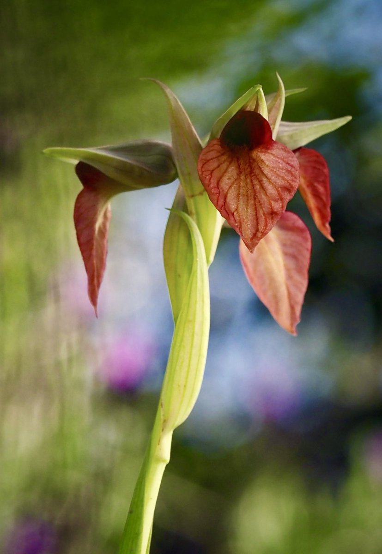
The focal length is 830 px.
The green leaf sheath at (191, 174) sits 18.2 centimeters from the camera.
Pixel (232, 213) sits 16.0 centimeters from the camera.
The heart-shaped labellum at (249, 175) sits 16.6 centimeters from the camera.
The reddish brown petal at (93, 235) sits 19.0 centimeters from the camera.
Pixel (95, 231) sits 19.0 centimeters from the camera.
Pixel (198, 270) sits 17.5 centimeters from the camera.
